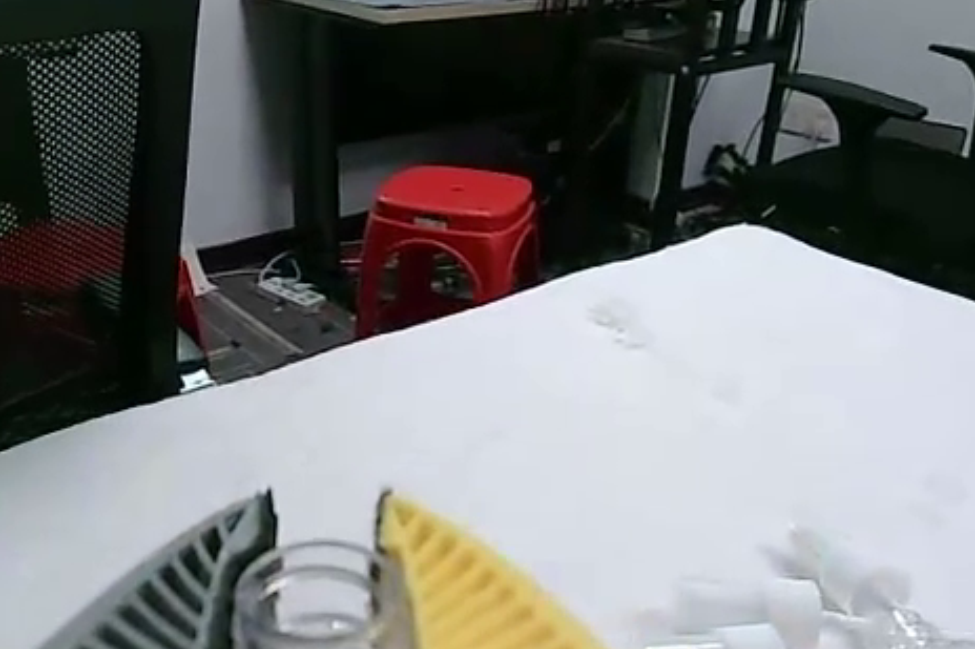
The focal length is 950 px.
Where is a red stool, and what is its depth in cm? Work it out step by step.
Position in the image: (473, 217)
Edge pixels: (362, 252), (536, 252)
Span in pixels = 536 - 362 = 174 px
Physical span ≈ 36.6 cm
Depth = focal length · physical span / span in pixels = 950 · 36.6 / 174 = 199.8 cm
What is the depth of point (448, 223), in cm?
186.7
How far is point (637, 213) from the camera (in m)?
2.86
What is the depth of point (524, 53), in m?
2.72
